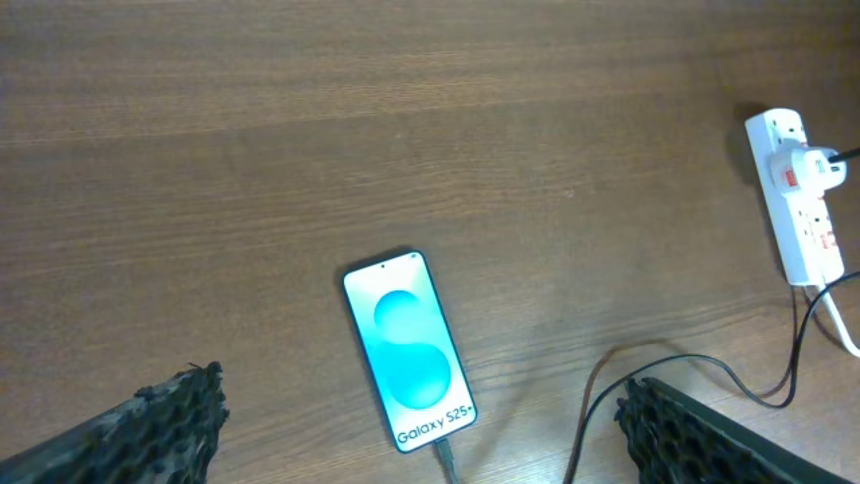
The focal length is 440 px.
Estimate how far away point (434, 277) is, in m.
0.397
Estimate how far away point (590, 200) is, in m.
0.453
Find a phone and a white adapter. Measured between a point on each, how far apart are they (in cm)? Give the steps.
Phone: at (405, 334), depth ≈ 37.2 cm
White adapter: at (798, 174), depth ≈ 46.4 cm
Gap in the image plane ≈ 44.4 cm
Depth gap = 46.4 - 37.2 = 9.2 cm
Straight-line distance = sqrt(gap in the image plane^2 + depth gap^2) = sqrt(44.4^2 + 9.2^2) = 45.3 cm
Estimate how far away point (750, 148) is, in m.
0.525
